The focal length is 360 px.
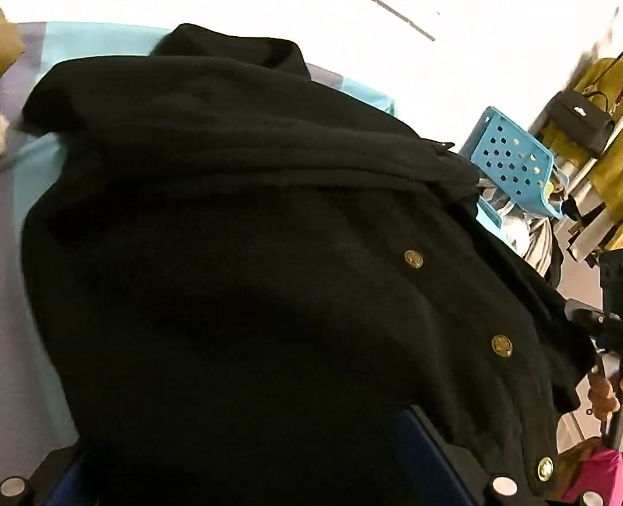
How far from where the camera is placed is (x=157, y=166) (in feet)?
0.51

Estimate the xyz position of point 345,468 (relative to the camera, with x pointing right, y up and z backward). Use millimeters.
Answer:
(14, -73, -108)

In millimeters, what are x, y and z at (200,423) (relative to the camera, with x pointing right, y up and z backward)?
(-35, -55, -103)

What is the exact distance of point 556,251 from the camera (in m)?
1.12

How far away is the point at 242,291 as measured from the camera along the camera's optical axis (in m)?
0.14

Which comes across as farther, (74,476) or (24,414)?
(24,414)

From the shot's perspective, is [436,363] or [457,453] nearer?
[457,453]

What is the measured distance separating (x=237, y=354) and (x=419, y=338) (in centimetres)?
8.2

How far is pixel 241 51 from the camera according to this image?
0.35 metres

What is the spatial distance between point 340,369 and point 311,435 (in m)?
0.03

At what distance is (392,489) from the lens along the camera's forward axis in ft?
0.35

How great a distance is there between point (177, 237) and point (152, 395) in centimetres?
7.1

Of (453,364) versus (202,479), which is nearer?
(202,479)

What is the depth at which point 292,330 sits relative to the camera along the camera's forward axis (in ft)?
0.46

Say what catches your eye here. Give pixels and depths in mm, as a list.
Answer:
- black coat (257, 239): 163 mm

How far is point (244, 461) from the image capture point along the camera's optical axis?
0.10 meters

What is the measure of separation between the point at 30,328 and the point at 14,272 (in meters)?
0.03

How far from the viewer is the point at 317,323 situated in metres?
0.14
